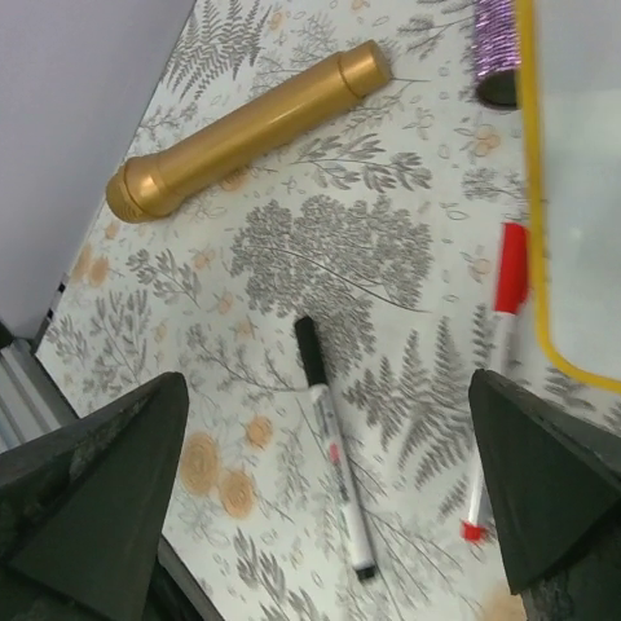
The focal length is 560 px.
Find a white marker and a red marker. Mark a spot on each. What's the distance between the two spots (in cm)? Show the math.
White marker: at (360, 550), depth: about 26.9 cm
Red marker: at (512, 287), depth: about 25.1 cm
Offset across the image: about 14.3 cm
Depth offset = 26.9 - 25.1 = 1.8 cm
Total distance = sqrt(offset across the image^2 + depth offset^2) = sqrt(14.3^2 + 1.8^2) = 14.4 cm
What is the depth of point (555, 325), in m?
0.204
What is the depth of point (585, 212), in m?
0.172
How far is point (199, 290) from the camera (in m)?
0.397
